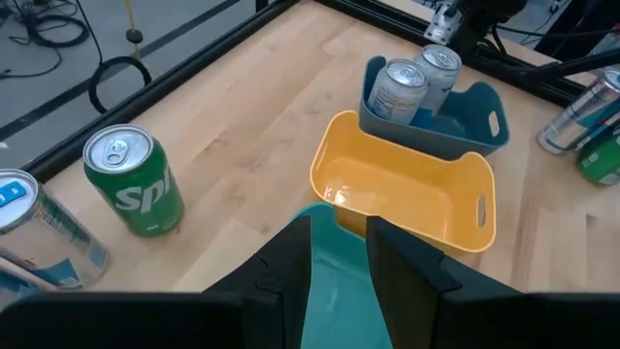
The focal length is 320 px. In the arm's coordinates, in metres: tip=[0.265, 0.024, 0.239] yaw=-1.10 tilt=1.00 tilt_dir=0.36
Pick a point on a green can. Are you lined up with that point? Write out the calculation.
Green can: pixel (128, 171)
Spot straight below the gripper: (281, 348)
Error right in the picture ≈ -0.146 m
Error up in the picture ≈ 0.110 m
Picture right, in the arm's axes = (cos(yaw), sin(yaw)) = (cos(-1.10), sin(-1.10)) = (0.454, -0.891)
Picture up, in the arm's axes = (-sin(yaw), cos(yaw)) = (0.891, 0.454)
Move = error right × picture right + error up × picture up = -0.146 × (0.454, -0.891) + 0.110 × (0.891, 0.454) = (0.032, 0.180) m
Goal = tip + move = (0.265, 0.024) + (0.032, 0.180) = (0.297, 0.204) m
Length of the move = √(0.032² + 0.180²) = 0.183 m
Lined up (within 0.02 m)? 0.183 ≥ 0.02, so no
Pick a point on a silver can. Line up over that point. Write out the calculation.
Silver can: pixel (438, 58)
Spot straight below the gripper: (281, 348)
Error right in the picture ≈ 0.182 m
Error up in the picture ≈ 0.338 m
Picture right, in the arm's axes = (cos(yaw), sin(yaw)) = (cos(-1.10), sin(-1.10)) = (0.454, -0.891)
Picture up, in the arm's axes = (-sin(yaw), cos(yaw)) = (0.891, 0.454)
Move = error right × picture right + error up × picture up = 0.182 × (0.454, -0.891) + 0.338 × (0.891, 0.454) = (0.384, -0.009) m
Goal = tip + move = (0.265, 0.024) + (0.384, -0.009) = (0.649, 0.015) m
Length of the move = √(0.384² + (-0.009)²) = 0.384 m
Lined up before the move (within 0.02 m)? 0.384 ≥ 0.02, so no
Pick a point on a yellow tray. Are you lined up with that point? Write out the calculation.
Yellow tray: pixel (378, 178)
Spot straight below the gripper: (281, 348)
Error right in the picture ≈ 0.124 m
Error up in the picture ≈ 0.219 m
Picture right, in the arm's axes = (cos(yaw), sin(yaw)) = (cos(-1.10), sin(-1.10)) = (0.454, -0.891)
Picture up, in the arm's axes = (-sin(yaw), cos(yaw)) = (0.891, 0.454)
Move = error right × picture right + error up × picture up = 0.124 × (0.454, -0.891) + 0.219 × (0.891, 0.454) = (0.251, -0.011) m
Goal = tip + move = (0.265, 0.024) + (0.251, -0.011) = (0.516, 0.013) m
Length of the move = √(0.251² + (-0.011)²) = 0.251 m
Lined up (within 0.02 m)? 0.251 ≥ 0.02, so no
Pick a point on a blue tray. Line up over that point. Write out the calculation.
Blue tray: pixel (427, 136)
Spot straight below the gripper: (281, 348)
Error right in the picture ≈ 0.170 m
Error up in the picture ≈ 0.242 m
Picture right, in the arm's axes = (cos(yaw), sin(yaw)) = (cos(-1.10), sin(-1.10)) = (0.454, -0.891)
Picture up, in the arm's axes = (-sin(yaw), cos(yaw)) = (0.891, 0.454)
Move = error right × picture right + error up × picture up = 0.170 × (0.454, -0.891) + 0.242 × (0.891, 0.454) = (0.293, -0.042) m
Goal = tip + move = (0.265, 0.024) + (0.293, -0.042) = (0.558, -0.018) m
Length of the move = √(0.293² + (-0.042)²) = 0.296 m
Lined up before the move (within 0.02 m)? 0.296 ≥ 0.02, so no
